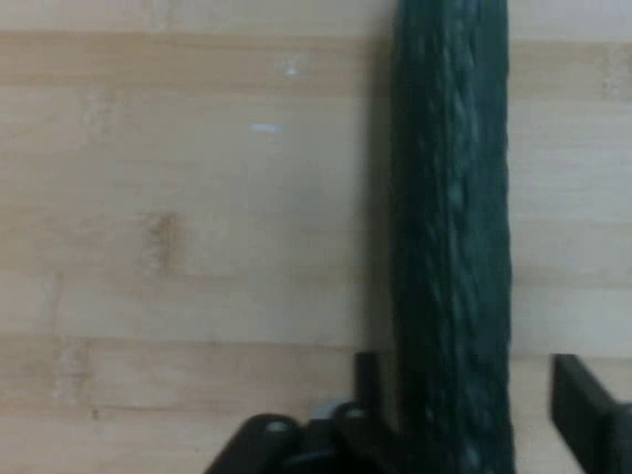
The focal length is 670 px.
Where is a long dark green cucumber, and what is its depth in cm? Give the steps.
Position in the image: (451, 263)
Endpoints: (392, 245), (509, 243)
Apparent size = √((509 − 392)² + (245 − 243)²) = 117 px
Physical size ≈ 3.5 cm
Distance = focal length × physical size ÷ apparent size = 670 × 3.5 ÷ 117 = 20.0 cm
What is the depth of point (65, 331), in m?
0.241
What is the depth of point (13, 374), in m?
0.239
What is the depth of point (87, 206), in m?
0.249
